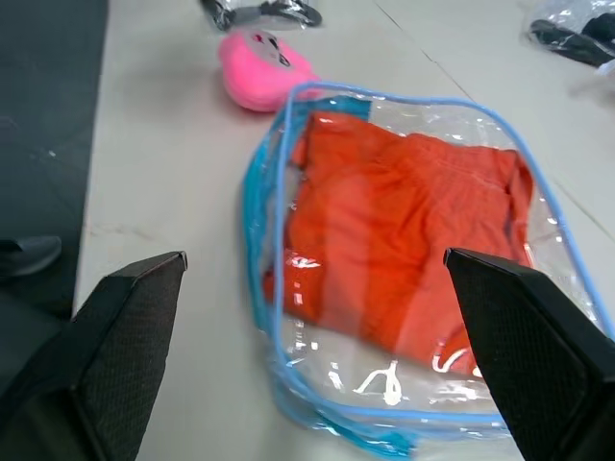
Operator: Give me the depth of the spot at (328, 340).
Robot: It's 22.1 centimetres away.
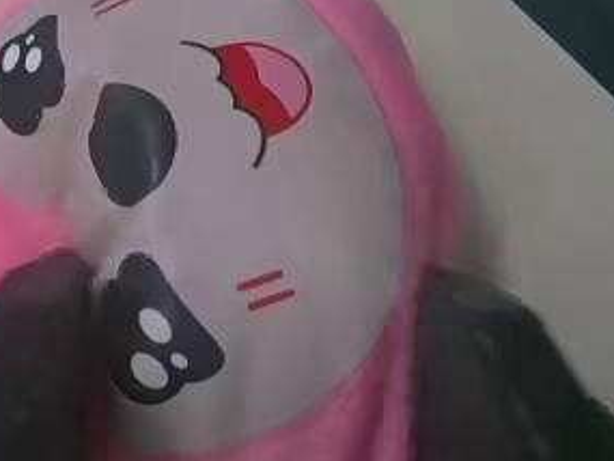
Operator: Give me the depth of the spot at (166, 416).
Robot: It's 8.9 centimetres away.
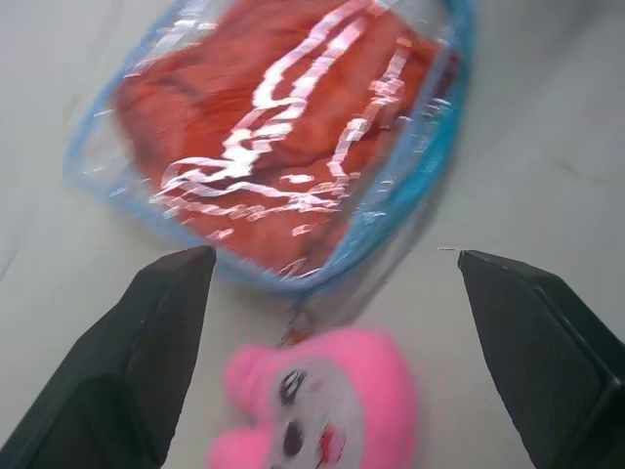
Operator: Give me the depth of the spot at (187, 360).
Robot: It's 8.0 centimetres away.
